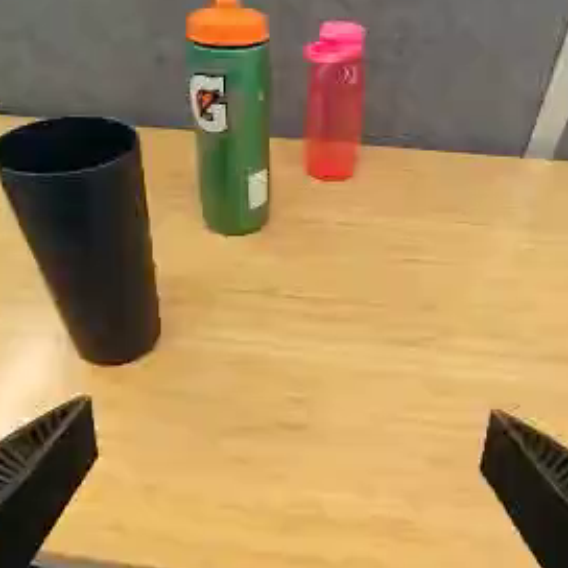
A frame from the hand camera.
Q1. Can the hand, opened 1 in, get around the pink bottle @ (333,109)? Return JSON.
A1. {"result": false}

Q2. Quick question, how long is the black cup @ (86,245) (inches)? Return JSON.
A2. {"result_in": 7.1}

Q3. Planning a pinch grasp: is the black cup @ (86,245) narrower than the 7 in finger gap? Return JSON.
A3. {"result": true}

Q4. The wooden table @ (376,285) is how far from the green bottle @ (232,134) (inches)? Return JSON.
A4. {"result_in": 7.8}

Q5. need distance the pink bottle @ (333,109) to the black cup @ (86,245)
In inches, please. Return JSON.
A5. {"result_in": 14.6}

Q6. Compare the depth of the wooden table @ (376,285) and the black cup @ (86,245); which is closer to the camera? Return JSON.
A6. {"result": "black cup"}

